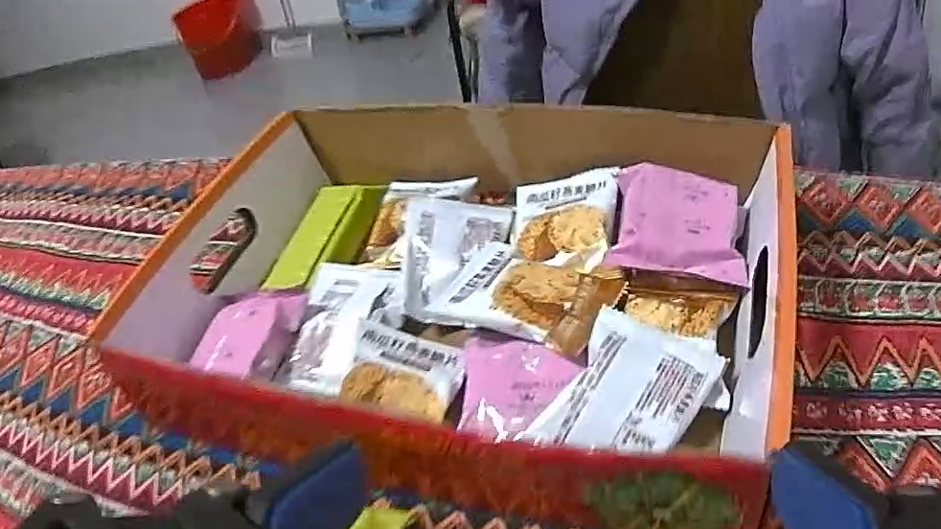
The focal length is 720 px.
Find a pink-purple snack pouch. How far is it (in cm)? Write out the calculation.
Location: (677, 218)
Edges: (621, 213), (737, 232)
Apparent size = sqrt((737 - 621)^2 + (232 - 213)^2) = 118 px
Real size ≈ 6.3 cm
Distance from the camera = focal length * real size / apparent size = 720 * 6.3 / 118 = 38.4 cm
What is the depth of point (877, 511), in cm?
9.5
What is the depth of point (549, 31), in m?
1.06
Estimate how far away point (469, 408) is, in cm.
32.4
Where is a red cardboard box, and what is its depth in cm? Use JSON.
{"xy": [689, 495], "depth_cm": 24.7}
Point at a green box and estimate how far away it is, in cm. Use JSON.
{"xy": [332, 232], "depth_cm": 42.2}
